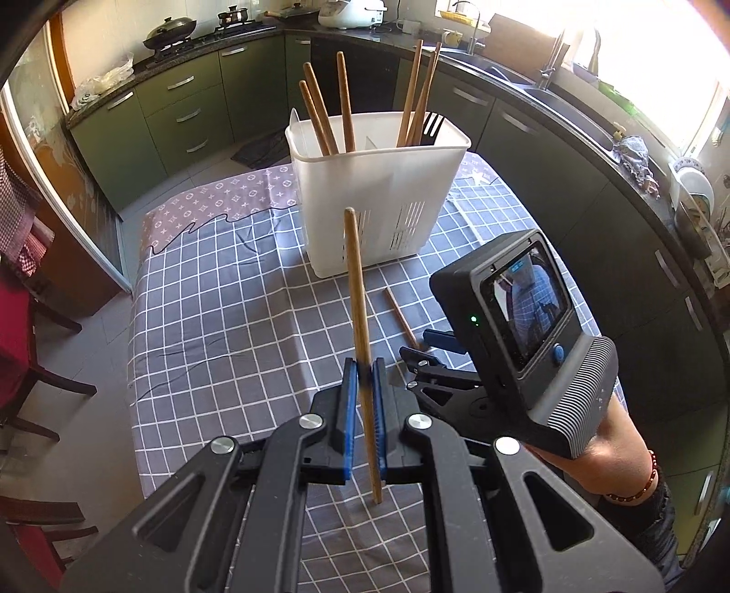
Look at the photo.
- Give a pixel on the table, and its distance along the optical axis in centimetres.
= 219,319, 27.2 cm
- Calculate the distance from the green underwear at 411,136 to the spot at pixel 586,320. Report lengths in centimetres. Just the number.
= Can't see any green underwear
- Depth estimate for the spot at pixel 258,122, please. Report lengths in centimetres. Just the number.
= 144.4
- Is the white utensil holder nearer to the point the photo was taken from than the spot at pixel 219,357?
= Yep
